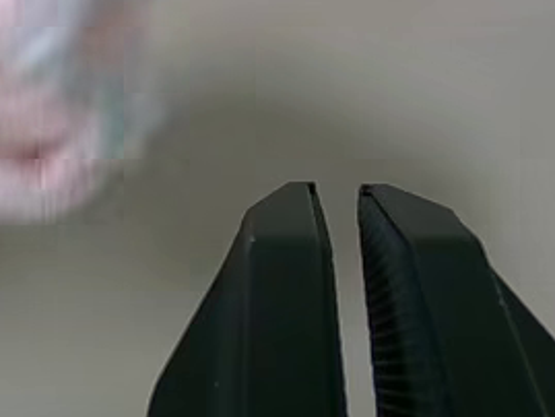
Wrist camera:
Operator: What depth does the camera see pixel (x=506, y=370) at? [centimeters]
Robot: 6.8 centimeters
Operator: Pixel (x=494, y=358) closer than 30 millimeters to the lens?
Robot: no
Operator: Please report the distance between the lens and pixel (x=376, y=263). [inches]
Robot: 3.3 inches
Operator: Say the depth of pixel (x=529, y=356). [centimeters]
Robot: 6.9 centimeters
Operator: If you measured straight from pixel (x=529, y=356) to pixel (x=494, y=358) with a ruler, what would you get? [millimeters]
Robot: 3 millimeters
